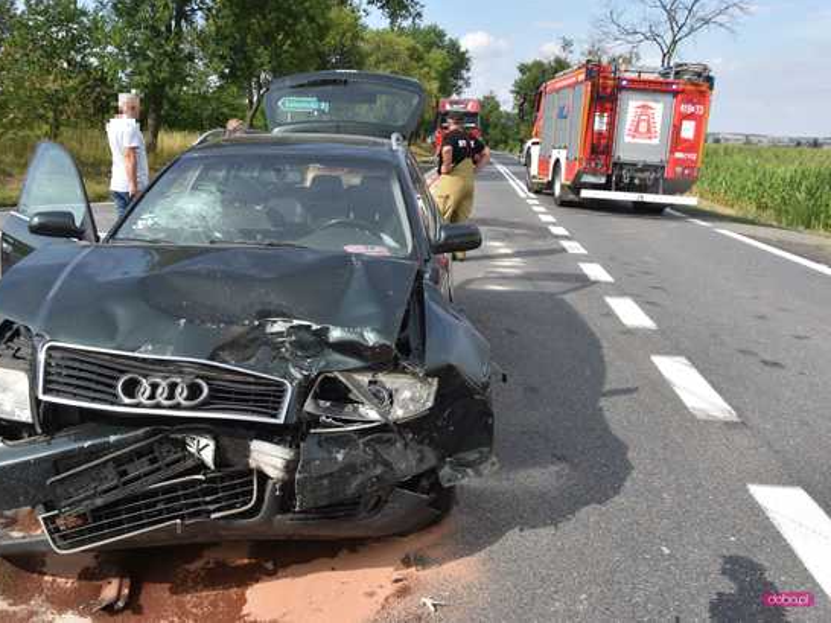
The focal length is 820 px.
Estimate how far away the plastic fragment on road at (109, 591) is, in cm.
276.6
